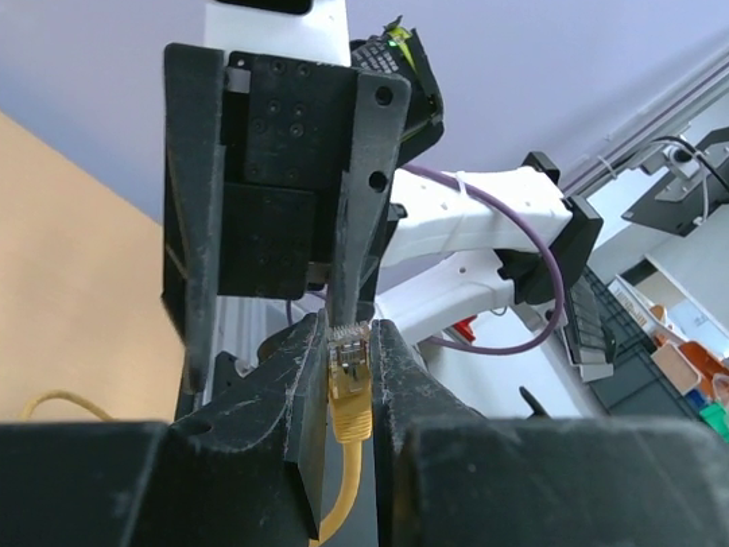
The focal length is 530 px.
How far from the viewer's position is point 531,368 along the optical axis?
218.6 cm

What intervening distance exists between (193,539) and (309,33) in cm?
18.8

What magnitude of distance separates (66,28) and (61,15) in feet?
0.046

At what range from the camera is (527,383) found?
2134 mm

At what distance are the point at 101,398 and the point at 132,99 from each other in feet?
1.222

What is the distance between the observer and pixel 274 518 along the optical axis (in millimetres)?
68

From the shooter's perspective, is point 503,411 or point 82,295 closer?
point 82,295

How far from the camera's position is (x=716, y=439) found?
33mm

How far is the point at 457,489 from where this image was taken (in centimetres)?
3.2

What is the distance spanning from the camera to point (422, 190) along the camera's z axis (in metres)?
0.376

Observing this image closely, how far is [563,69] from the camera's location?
691mm

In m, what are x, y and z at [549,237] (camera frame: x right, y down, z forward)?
(0.158, -0.031, 0.449)

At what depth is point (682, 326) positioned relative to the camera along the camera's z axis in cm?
216.5

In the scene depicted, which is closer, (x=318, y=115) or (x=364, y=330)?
(x=364, y=330)

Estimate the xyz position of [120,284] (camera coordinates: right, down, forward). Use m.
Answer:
(-0.265, 0.012, 0.574)

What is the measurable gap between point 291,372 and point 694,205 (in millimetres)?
704

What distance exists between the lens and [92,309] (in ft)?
1.705

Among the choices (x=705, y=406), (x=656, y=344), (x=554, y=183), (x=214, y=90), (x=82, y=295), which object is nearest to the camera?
(x=214, y=90)

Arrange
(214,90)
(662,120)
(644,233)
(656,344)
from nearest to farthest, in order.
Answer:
(214,90)
(662,120)
(656,344)
(644,233)

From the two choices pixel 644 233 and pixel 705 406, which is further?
pixel 644 233

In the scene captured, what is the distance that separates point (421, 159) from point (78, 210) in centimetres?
43.7

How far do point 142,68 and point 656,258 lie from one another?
2.422 m

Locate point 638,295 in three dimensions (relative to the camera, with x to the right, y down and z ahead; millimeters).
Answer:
(1194, 97, 2273)
